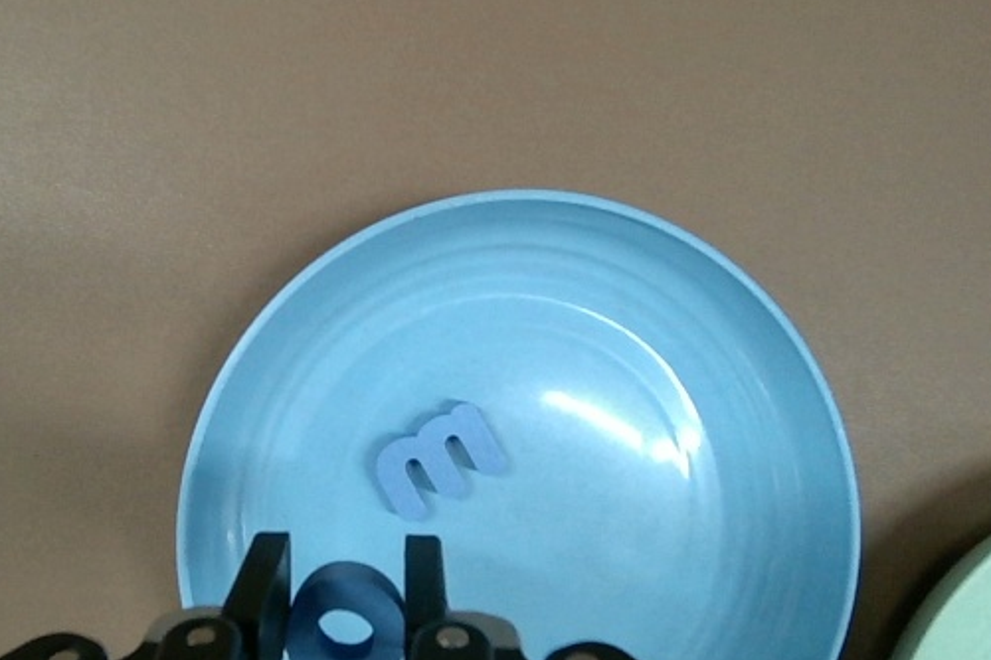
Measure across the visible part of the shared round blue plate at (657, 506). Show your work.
Physical size ≈ 18.4 cm
Edges: (229, 359), (857, 519)
Size in the image = √((857 - 229)² + (519 - 359)²) = 648 px
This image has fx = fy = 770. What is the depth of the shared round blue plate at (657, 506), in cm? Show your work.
Depth = focal length · physical size / size in the image = 770 · 18.4 / 648 = 21.9 cm
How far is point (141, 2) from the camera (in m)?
0.240
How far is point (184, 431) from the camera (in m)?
0.236
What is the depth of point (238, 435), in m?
0.219
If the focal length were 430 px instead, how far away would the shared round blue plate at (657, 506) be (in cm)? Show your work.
Depth = focal length · physical size / size in the image = 430 · 18.4 / 648 = 12.2 cm
